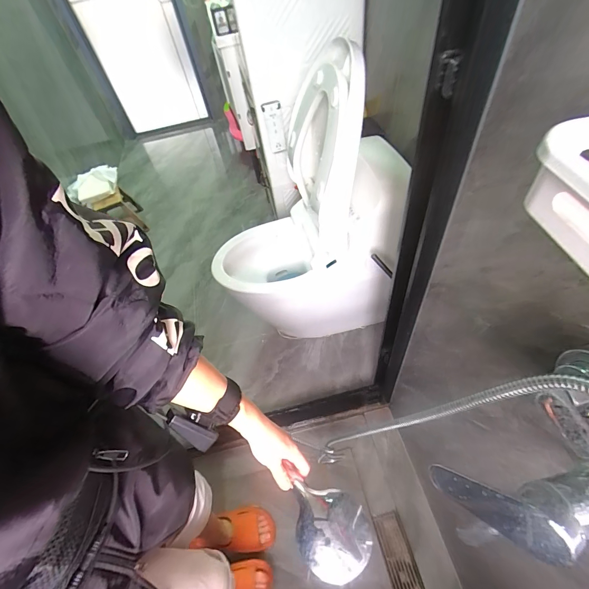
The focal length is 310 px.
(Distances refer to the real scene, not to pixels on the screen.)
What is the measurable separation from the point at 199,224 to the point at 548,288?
1724mm

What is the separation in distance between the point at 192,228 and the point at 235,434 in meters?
1.176

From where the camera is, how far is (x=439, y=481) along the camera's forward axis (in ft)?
0.918

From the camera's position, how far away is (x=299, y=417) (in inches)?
42.40

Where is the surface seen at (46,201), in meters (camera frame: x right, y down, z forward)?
(-0.146, -0.055, 0.185)

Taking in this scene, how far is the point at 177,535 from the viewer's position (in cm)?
59.3

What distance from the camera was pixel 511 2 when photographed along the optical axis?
10.78 inches

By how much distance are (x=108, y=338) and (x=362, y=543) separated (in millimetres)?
402

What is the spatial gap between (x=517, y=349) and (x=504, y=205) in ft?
0.591

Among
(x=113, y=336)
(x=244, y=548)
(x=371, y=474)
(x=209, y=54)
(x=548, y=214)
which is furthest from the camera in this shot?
(x=209, y=54)

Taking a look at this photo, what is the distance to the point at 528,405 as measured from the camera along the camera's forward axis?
401mm

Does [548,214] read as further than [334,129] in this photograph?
No

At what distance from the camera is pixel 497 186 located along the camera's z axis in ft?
1.194

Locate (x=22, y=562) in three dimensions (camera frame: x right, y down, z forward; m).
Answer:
(-0.149, 0.147, 0.172)

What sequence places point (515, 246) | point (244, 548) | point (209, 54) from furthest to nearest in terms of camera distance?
point (209, 54) → point (244, 548) → point (515, 246)

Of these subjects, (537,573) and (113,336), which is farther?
(537,573)

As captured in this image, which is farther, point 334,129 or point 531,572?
point 334,129

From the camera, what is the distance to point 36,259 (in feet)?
0.622

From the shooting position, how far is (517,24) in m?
0.291

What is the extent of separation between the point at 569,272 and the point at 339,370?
100.3 centimetres

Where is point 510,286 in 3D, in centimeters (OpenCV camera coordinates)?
(27.1, -1.0, 39.4)

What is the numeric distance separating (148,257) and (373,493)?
3.390 feet

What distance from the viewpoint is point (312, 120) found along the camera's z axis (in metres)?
0.906
